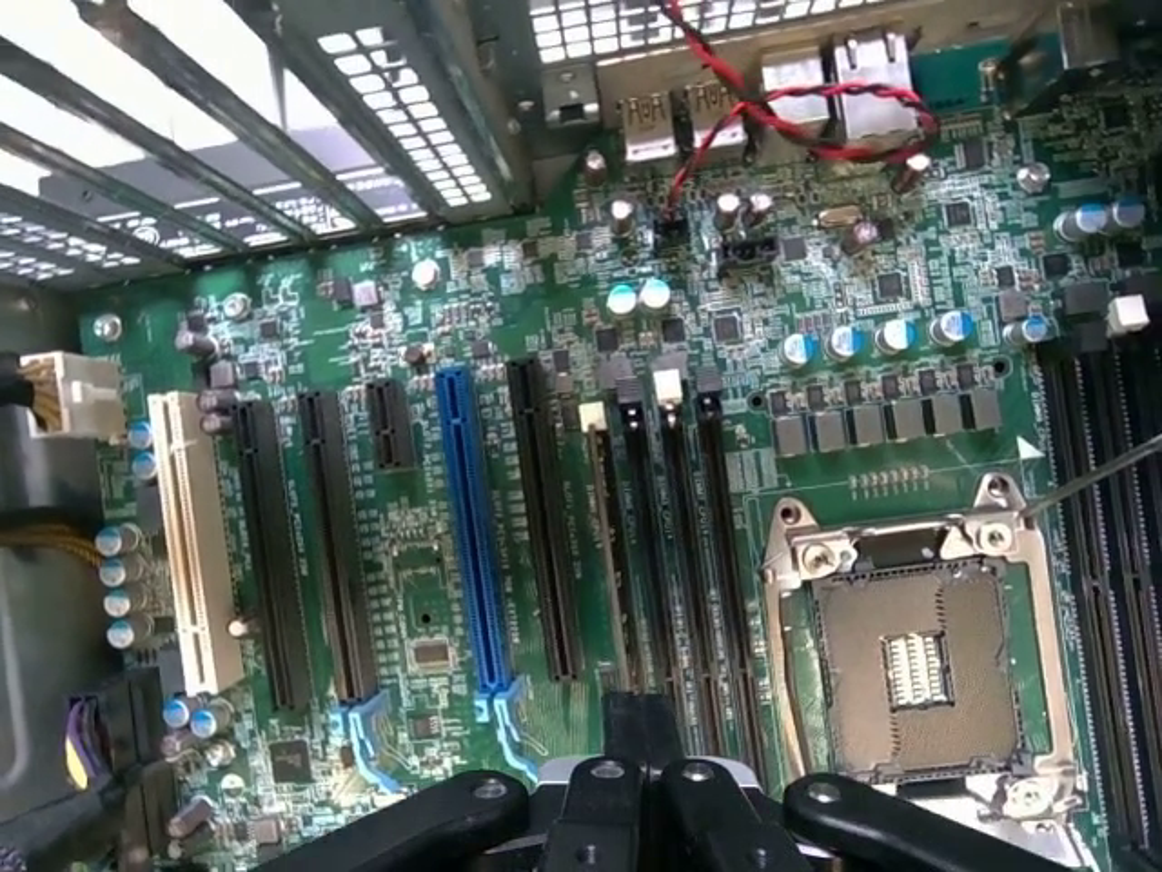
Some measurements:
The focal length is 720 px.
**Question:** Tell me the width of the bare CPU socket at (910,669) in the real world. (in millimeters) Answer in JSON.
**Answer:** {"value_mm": 48}

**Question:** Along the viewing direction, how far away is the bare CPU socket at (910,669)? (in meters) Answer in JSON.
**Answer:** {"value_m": 0.197}

